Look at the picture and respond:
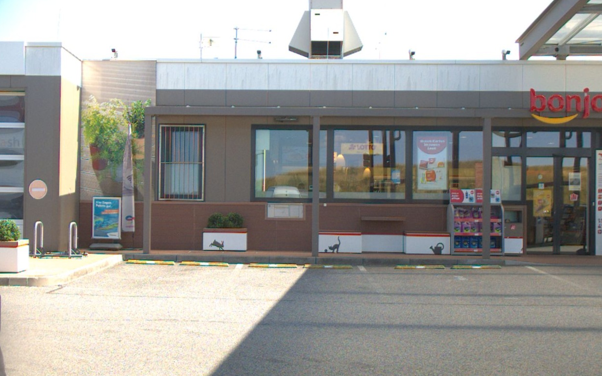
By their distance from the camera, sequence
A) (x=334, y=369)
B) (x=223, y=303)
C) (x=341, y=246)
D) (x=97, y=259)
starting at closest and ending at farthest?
1. (x=334, y=369)
2. (x=223, y=303)
3. (x=97, y=259)
4. (x=341, y=246)

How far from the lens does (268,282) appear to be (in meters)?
13.5

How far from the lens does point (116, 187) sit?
1851 centimetres

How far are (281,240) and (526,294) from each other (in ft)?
23.9

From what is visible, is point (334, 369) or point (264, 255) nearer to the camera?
point (334, 369)

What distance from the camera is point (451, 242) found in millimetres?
18169

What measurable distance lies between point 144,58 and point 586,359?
13.5m

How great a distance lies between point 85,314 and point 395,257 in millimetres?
8658

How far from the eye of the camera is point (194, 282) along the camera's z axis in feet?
43.2

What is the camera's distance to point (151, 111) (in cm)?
1699

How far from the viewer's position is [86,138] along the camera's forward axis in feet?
60.8

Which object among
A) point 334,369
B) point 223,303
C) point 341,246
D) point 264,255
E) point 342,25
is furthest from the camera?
point 342,25

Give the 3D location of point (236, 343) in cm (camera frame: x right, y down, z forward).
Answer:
(-67, 152, 802)

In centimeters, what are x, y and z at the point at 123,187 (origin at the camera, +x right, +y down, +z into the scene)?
(-423, -1, 1850)

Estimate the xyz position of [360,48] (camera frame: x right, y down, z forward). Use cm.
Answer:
(163, -369, 2195)

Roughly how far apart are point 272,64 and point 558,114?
6.51 metres

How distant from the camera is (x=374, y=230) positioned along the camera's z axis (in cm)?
1857

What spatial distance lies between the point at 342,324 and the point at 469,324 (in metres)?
1.56

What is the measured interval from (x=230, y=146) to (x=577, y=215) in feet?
31.6

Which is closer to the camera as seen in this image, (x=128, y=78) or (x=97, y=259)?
(x=97, y=259)

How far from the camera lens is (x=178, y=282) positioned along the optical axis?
517 inches

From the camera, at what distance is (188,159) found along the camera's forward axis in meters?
21.3

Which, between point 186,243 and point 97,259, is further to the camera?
point 186,243
